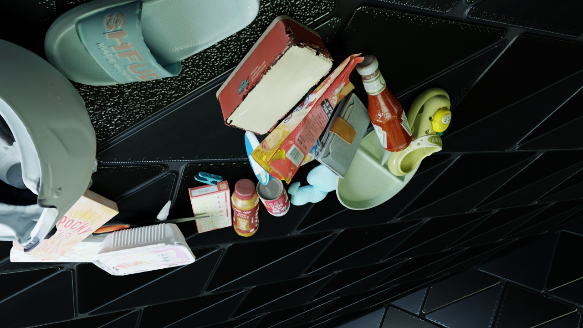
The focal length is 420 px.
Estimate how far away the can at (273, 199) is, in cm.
87.3
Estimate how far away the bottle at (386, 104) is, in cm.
71.9
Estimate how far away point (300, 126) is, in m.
0.59
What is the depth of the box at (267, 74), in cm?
59.4
